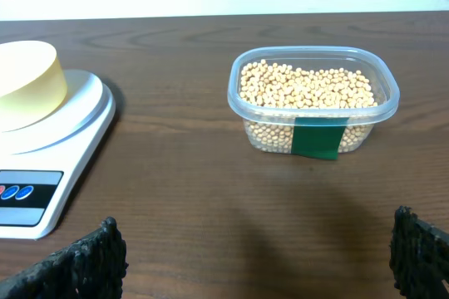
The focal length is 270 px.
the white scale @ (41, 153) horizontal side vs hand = left
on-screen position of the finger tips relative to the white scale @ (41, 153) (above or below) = below
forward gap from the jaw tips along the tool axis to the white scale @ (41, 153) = 17.3 cm
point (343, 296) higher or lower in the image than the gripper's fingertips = lower
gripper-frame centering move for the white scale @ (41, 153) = left: 21.7 cm and down: 4.7 cm
